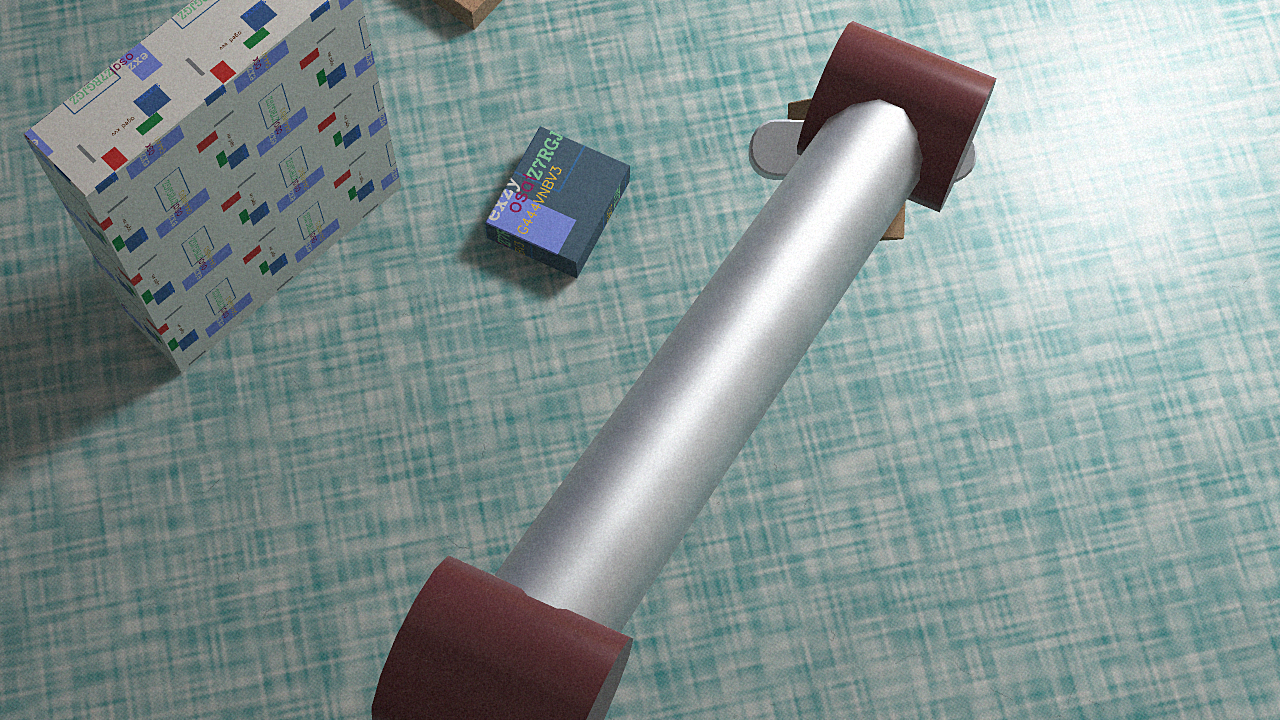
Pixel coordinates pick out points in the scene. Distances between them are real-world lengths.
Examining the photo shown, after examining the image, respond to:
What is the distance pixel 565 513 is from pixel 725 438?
0.070 meters

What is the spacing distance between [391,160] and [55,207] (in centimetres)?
24.4

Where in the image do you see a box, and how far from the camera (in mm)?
(558, 202), 1384 mm

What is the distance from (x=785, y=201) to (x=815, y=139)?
0.150 ft

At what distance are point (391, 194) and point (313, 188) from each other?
10.6cm

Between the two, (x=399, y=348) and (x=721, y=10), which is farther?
(x=721, y=10)

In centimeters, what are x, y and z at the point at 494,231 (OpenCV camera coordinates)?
(-10.1, -8.9, 138.3)

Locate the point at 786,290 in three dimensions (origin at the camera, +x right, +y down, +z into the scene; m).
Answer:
(0.054, -0.026, 0.737)

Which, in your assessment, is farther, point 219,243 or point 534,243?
point 534,243

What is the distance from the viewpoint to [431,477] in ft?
4.385

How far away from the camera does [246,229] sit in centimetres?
128.2

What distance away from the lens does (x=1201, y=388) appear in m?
1.368

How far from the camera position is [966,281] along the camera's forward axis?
139.5cm

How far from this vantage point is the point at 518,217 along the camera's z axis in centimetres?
137.9

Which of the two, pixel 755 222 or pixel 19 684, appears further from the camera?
pixel 19 684

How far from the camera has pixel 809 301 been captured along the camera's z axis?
74.2 centimetres

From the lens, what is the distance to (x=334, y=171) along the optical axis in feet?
4.323

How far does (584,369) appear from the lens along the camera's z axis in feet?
4.483
